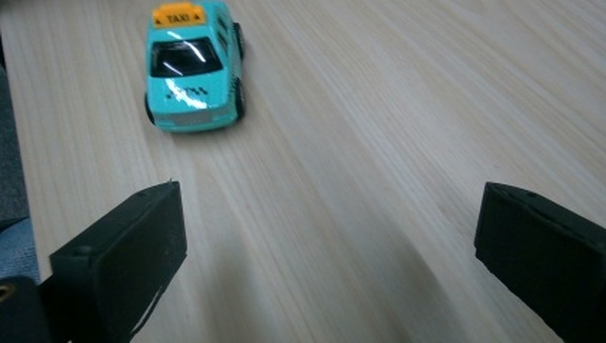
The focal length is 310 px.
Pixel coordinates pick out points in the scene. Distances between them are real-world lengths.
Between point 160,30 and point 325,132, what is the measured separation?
7.8 cm

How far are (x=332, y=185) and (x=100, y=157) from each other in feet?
0.334

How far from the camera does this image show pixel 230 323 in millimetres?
108

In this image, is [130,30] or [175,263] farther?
[130,30]

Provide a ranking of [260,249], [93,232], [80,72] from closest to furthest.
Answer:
[93,232], [260,249], [80,72]

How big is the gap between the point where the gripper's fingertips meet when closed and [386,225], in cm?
3.0

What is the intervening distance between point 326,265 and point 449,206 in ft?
0.180

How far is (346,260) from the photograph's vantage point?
0.116 m

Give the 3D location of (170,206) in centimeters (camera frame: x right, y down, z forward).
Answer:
(-3.3, 0.9, 7.7)

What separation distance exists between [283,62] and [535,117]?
0.400 feet

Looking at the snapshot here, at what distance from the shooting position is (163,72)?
0.403ft

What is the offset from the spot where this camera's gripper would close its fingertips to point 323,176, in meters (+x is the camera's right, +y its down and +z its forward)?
(0.000, -0.004, 0.019)

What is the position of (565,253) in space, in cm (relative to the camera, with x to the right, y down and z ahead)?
(5.4, 1.7, 6.3)

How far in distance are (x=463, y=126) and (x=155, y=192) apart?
0.424 ft

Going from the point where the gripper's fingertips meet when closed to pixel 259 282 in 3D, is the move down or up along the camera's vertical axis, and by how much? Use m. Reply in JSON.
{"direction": "down", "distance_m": 0.034}

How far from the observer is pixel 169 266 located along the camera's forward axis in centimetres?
7.7

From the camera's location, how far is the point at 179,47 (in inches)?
4.79

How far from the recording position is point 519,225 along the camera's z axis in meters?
0.073

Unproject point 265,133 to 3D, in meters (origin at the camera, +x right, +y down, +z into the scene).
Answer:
(-0.017, -0.017, 0.141)

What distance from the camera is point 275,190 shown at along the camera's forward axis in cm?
12.8

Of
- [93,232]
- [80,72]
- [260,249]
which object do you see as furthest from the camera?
[80,72]

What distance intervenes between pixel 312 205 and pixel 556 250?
7.9 cm

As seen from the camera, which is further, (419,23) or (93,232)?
(419,23)

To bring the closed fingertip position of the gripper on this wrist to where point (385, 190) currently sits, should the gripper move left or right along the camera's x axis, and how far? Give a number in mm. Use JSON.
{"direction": "right", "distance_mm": 25}

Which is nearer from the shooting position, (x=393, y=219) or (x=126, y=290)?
(x=126, y=290)

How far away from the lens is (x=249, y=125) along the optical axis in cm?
14.3

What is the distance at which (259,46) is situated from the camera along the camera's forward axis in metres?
0.164
